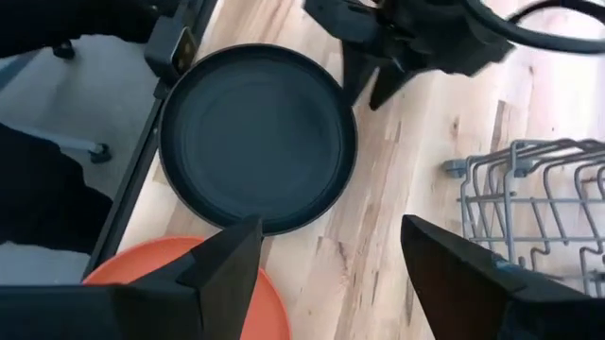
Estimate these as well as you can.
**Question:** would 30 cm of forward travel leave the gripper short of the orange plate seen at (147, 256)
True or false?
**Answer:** false

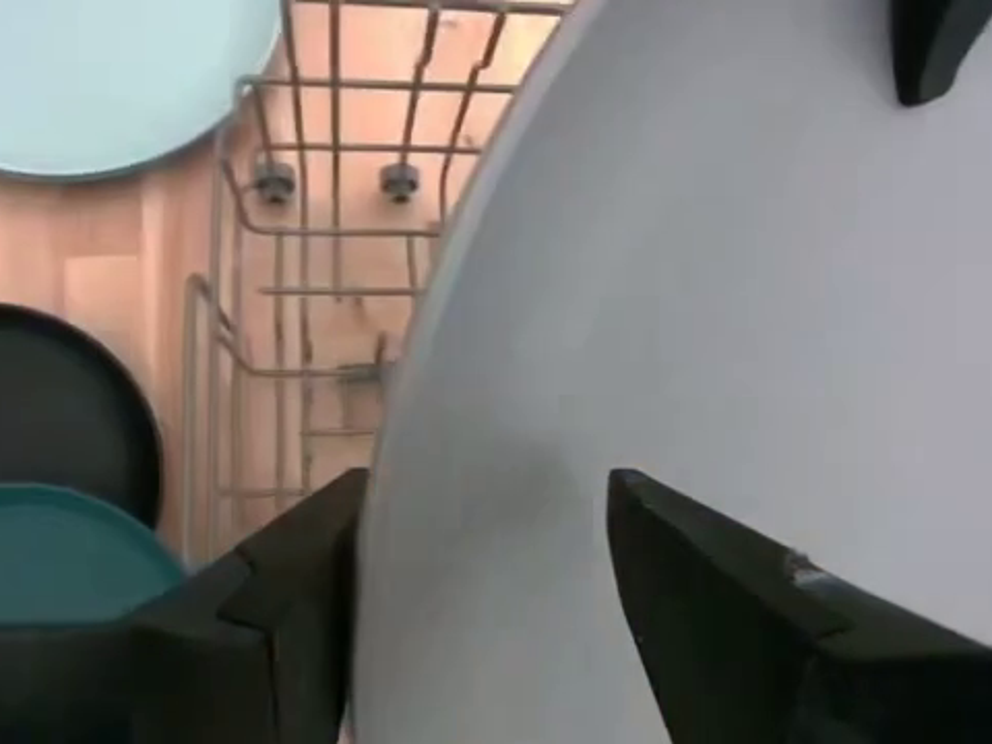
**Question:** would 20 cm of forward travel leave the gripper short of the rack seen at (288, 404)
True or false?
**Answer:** true

